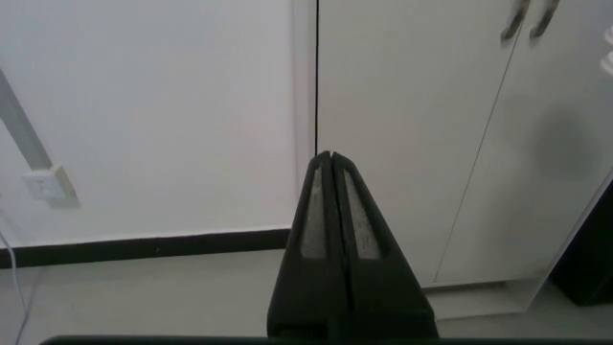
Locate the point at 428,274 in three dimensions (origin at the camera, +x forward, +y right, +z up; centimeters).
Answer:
(55.4, 22.1, -17.7)

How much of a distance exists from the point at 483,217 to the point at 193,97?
0.535 meters

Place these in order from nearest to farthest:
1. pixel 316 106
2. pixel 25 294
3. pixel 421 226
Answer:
pixel 316 106 < pixel 421 226 < pixel 25 294

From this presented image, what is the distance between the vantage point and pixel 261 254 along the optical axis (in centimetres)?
75.6

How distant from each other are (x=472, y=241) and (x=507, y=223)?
2.31 inches

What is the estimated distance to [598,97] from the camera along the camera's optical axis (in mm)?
391

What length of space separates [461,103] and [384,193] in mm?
148

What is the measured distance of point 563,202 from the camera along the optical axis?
1.583ft

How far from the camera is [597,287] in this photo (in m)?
0.627

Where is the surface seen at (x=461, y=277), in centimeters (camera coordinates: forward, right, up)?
(57.3, 28.9, -19.0)

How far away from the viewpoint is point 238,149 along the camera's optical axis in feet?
2.089

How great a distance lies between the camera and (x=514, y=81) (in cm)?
36.9

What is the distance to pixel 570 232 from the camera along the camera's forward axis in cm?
51.9

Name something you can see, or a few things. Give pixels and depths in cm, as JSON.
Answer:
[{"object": "handles", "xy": [545, 18], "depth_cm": 33.4}]

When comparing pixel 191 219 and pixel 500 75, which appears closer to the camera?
pixel 500 75

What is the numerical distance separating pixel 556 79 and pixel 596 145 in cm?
14.0

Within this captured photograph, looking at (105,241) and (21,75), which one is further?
(105,241)

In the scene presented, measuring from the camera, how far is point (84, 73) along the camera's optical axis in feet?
1.774
